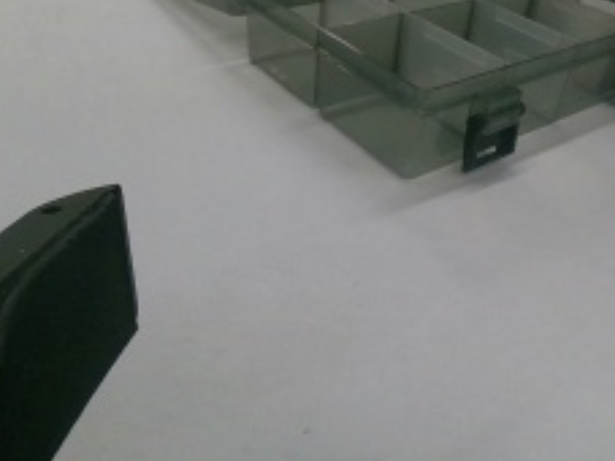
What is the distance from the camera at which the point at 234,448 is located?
14.7cm

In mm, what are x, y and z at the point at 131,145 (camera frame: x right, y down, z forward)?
(-70, -35, 243)

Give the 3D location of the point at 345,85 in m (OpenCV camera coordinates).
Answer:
(0.016, -0.060, 0.238)

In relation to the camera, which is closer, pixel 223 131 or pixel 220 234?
pixel 220 234

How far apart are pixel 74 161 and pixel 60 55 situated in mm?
98

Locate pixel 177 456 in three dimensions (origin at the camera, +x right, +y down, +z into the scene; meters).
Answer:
(-0.030, 0.053, 0.145)

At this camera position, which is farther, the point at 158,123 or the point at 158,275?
the point at 158,123

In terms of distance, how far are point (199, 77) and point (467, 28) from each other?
13.7 centimetres

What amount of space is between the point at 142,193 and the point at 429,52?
13.6cm

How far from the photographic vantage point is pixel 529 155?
0.250m

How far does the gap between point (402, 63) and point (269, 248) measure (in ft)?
0.408

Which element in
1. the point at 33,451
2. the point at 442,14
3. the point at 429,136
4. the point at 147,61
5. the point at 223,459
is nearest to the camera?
the point at 33,451

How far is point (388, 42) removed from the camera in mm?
264

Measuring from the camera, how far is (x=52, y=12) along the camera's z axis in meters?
0.342

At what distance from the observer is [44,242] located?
0.074 m

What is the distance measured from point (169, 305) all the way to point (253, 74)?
0.501 ft

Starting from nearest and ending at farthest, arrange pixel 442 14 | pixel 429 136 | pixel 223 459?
pixel 223 459, pixel 429 136, pixel 442 14

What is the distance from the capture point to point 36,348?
0.071 metres

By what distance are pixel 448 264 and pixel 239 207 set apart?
77 mm

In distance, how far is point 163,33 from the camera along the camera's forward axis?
32.7cm

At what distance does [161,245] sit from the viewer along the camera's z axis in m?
0.200

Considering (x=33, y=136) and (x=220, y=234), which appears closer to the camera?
(x=220, y=234)

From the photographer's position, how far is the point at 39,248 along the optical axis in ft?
0.238
